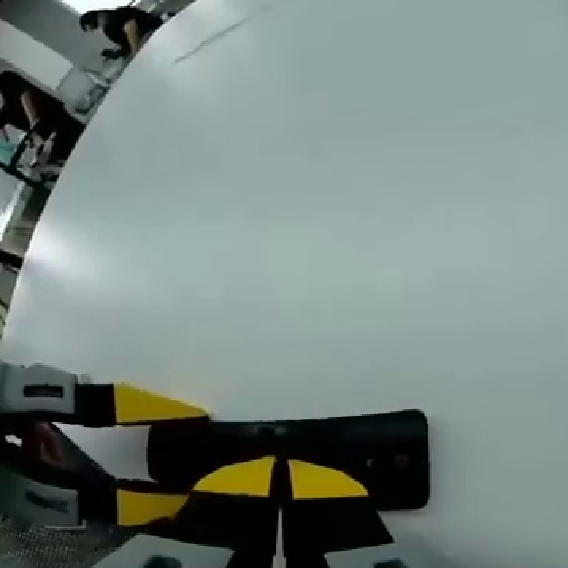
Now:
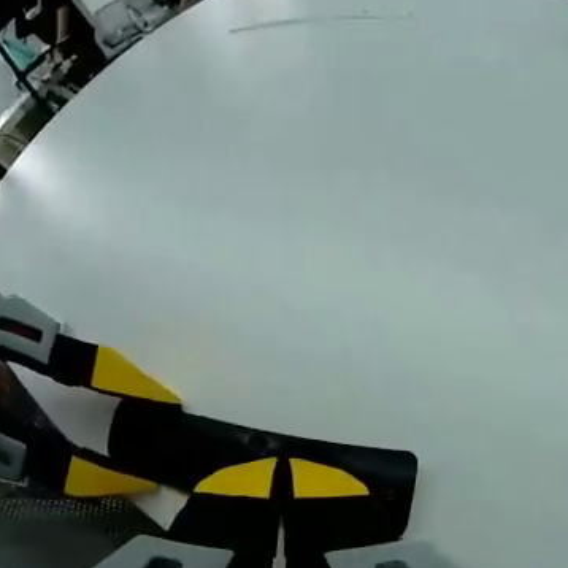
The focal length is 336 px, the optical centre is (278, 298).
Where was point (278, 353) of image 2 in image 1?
[286, 342]
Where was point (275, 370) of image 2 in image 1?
[287, 361]
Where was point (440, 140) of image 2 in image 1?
[393, 77]
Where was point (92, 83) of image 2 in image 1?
[74, 151]
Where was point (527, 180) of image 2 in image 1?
[493, 81]
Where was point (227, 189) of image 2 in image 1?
[207, 201]
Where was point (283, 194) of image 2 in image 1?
[256, 186]
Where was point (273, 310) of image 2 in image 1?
[272, 300]
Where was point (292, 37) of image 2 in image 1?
[233, 41]
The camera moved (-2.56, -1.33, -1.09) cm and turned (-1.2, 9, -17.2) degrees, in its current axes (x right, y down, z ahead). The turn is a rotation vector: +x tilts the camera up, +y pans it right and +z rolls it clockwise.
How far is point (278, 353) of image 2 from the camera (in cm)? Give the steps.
Same point in image 1: (286, 342)
Lens distortion: small
With the camera's turn undone = (286, 342) rotated by (1.2, -9, 17.2) degrees = (221, 328)
Disparity in x = 221 - 278 = -57 px
Pixels from centre = 221 - 278 = -57 px
Depth = (focal length * move right - pixels from centre * move ahead) / disparity = (336 * (-2.56) - (-57) * (-1.09)) / (-57) = (-860.16 - 62.13) / (-57) = -922.29 / (-57) = 16.2 cm
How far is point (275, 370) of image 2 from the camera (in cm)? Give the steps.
Same point in image 1: (287, 361)
Lens distortion: small
With the camera's turn undone = (287, 361) rotated by (1.2, -9, 17.2) degrees = (217, 346)
Disparity in x = 217 - 275 = -58 px
Pixels from centre = 217 - 278 = -61 px
Depth = (focal length * move right - pixels from centre * move ahead) / disparity = (336 * (-2.56) - (-61) * (-1.09)) / (-58) = (-860.16 - 66.49) / (-58) = -926.65 / (-58) = 16.0 cm
